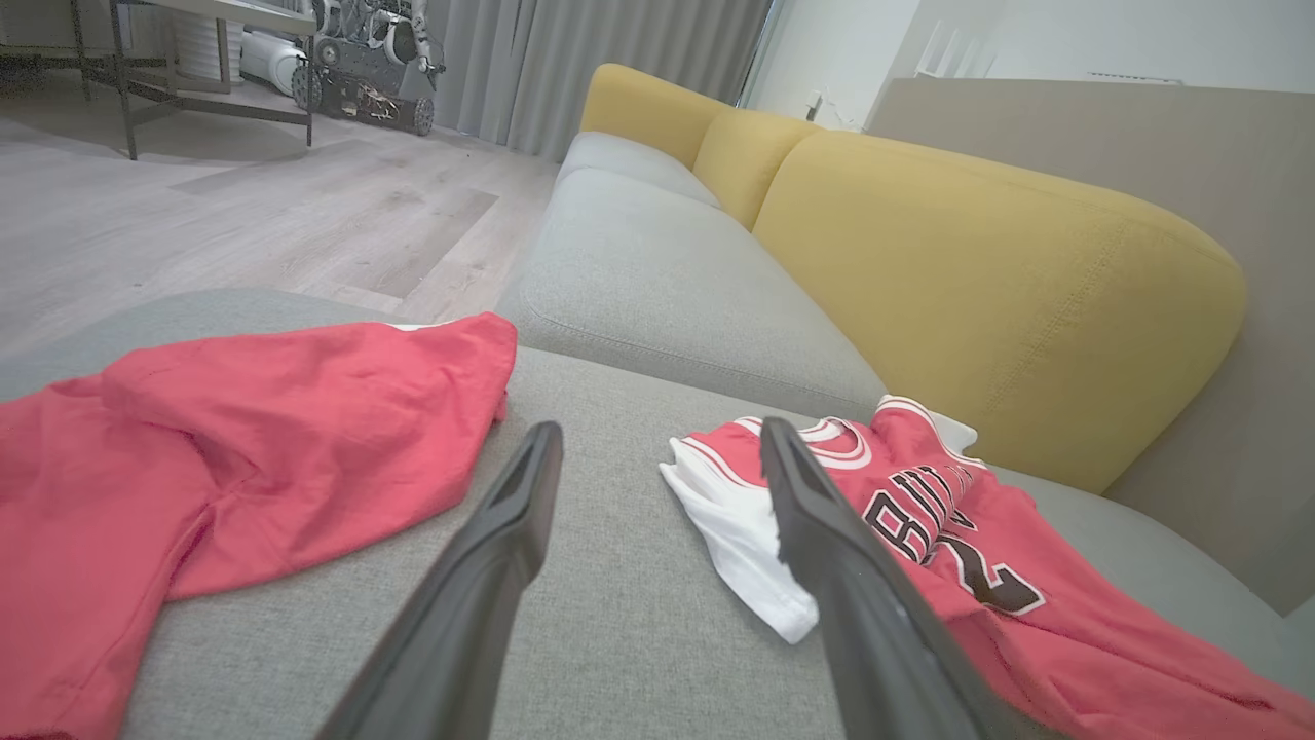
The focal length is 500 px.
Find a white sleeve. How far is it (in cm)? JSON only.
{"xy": [727, 507], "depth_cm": 26.9}
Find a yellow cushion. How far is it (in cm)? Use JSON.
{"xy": [1034, 301], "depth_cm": 59.3}
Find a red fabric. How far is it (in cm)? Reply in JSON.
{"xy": [212, 466], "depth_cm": 20.2}
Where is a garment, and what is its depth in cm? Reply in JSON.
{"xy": [1106, 674], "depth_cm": 24.1}
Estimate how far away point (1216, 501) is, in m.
0.61
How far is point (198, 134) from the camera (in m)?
1.68
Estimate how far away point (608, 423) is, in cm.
35.1
